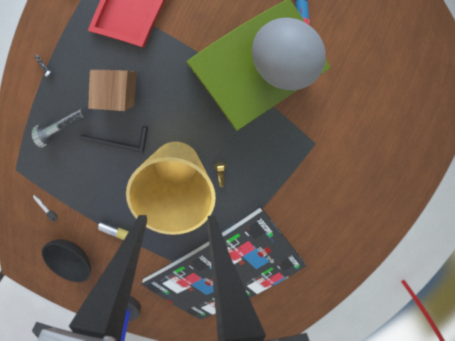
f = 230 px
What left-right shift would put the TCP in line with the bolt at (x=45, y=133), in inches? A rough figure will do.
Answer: Left 6 in.
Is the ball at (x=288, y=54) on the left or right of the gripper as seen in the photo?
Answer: Right.
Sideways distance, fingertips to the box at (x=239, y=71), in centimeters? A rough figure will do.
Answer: Right 5 cm.
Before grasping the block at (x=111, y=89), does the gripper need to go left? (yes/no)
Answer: Yes.
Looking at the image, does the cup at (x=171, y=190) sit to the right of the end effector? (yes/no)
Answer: No.
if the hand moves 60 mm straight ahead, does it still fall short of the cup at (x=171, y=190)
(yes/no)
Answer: Yes.
